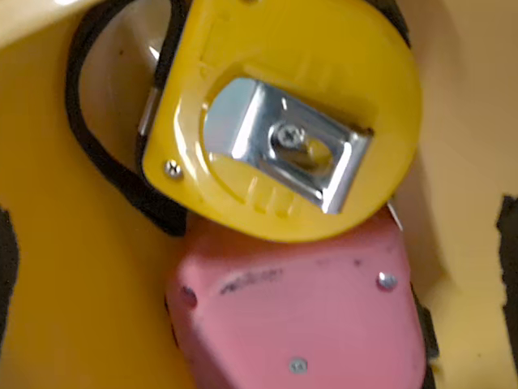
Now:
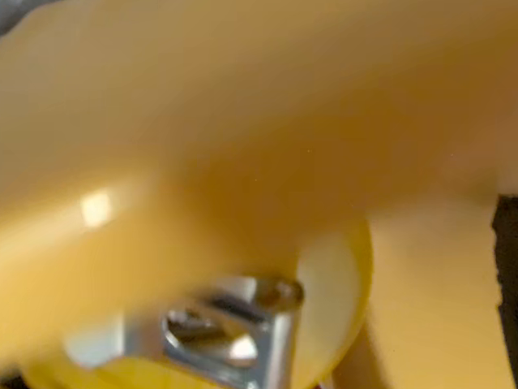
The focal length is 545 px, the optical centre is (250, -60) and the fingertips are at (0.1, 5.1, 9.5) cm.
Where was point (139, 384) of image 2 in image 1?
[228, 187]
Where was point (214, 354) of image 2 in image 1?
[300, 172]
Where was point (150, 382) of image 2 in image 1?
[244, 186]
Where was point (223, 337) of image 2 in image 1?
[307, 160]
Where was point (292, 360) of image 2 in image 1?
[351, 184]
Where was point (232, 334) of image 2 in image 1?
[314, 159]
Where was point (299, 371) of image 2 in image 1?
[357, 195]
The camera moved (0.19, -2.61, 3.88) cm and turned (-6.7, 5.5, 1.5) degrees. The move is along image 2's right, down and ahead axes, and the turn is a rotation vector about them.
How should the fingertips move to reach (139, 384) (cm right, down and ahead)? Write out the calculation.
Same point in image 1: (228, 187)
Lens distortion: small
Corrected for the turn = (228, 187) rotated by (6.7, -5.5, -1.5) degrees = (183, 116)
Parallax in y = 116 - 384 = -268 px
Pixels from centre = 116 - (-60) = 176 px
Depth = (focal length * move down - pixels from centre * move ahead) / parallax = (545 * (-2.61) - 176 * 3.88) / (-268) = (-1422.45 - 682.88) / (-268) = -2105.33 / (-268) = 7.9 cm
Right of the camera ~ -1.6 cm
Down from the camera ~ 6.0 cm
Offset = (right, down, depth) - fingertips = (-1.6, 6.0, 7.9) - (0.1, 5.1, 9.5) = (-1.7, 0.9, -1.6) cm
Between the fingers? yes
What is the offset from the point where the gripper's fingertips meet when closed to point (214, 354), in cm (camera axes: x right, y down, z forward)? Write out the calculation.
Same point in image 1: (300, 172)
Lens distortion: small
Corrected for the turn = (300, 172) rotated by (6.7, -5.5, -1.5) degrees = (251, 98)
Parallax in y = 98 - 354 = -256 px
Pixels from centre = 98 - (-60) = 158 px
Depth = (focal length * move down - pixels from centre * move ahead) / parallax = (545 * (-2.61) - 158 * 3.88) / (-256) = (-1422.45 - 613.04) / (-256) = -2035.49 / (-256) = 8.0 cm
Right of the camera ~ -0.5 cm
Down from the camera ~ 5.6 cm
Offset = (right, down, depth) - fingertips = (-0.5, 5.6, 8.0) - (0.1, 5.1, 9.5) = (-0.6, 0.5, -1.5) cm
Between the fingers? yes
